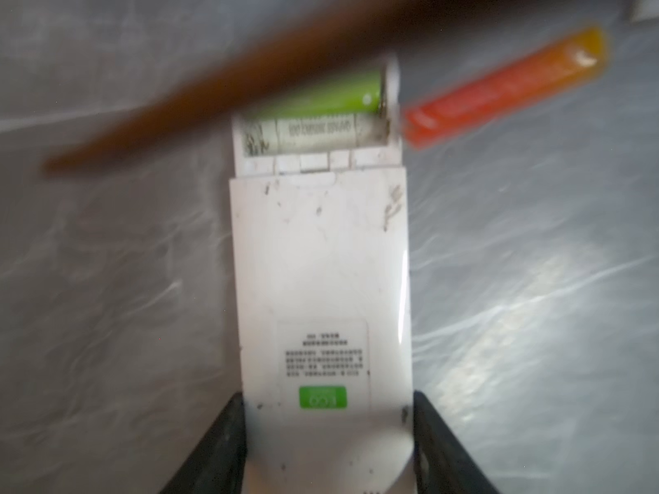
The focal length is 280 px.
Prompt: How far back from the lens is the white remote control @ (320, 264)? Measure in cm.
Response: 8.6 centimetres

Prompt: I'm checking: point (122, 462) further than 26 centimetres from the camera? Yes or no?
Response: no

Prompt: Let me know the depth of point (503, 285). Measure in cm.
Response: 9.7 centimetres

Prompt: Between the white remote control @ (320, 264) and point (122, 462), what's the distance? Measure in cm.
Response: 11.4 centimetres

Prompt: How far from the camera would you say point (613, 416) is? Measure in cm.
Response: 9.7 centimetres

Prompt: Tell me how far into the scene point (444, 215) sits, measured from the camera. Measure in cm.
Response: 9.7 centimetres

Prompt: What's the spatial distance between point (600, 83) and point (84, 64)? Measure in cm.
Response: 18.3 centimetres

